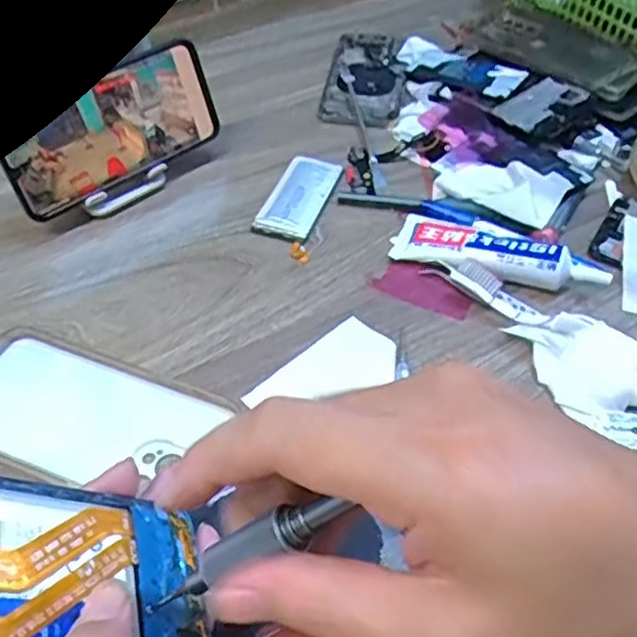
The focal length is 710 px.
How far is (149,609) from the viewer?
0.244 metres

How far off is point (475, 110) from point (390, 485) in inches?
18.61

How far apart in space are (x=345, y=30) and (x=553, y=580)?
0.639 m

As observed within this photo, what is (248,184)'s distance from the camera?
21.43 inches

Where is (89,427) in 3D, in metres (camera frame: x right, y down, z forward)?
(-0.128, 0.061, 0.395)

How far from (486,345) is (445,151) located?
20.3 centimetres

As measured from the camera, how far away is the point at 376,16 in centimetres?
70.5

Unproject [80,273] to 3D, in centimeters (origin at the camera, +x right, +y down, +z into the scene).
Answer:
(-16.0, -3.0, 47.6)

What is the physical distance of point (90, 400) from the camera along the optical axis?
1.333ft

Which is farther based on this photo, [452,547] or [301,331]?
[301,331]

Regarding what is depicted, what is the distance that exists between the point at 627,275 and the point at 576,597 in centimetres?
34.7

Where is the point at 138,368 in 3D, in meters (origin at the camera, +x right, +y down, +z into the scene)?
(-0.106, 0.029, 0.417)

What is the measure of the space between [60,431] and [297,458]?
0.829 ft

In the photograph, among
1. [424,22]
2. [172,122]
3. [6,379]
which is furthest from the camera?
[424,22]

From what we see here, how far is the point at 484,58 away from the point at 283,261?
294mm

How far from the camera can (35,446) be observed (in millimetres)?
385

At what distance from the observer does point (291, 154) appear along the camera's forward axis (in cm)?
56.6

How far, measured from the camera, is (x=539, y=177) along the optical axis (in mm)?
512

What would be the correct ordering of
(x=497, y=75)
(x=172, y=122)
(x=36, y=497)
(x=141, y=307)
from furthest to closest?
1. (x=497, y=75)
2. (x=172, y=122)
3. (x=141, y=307)
4. (x=36, y=497)

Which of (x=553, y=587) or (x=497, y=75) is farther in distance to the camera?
(x=497, y=75)

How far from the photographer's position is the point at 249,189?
53.8 centimetres

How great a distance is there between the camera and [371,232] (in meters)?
0.504

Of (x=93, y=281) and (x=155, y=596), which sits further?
(x=93, y=281)
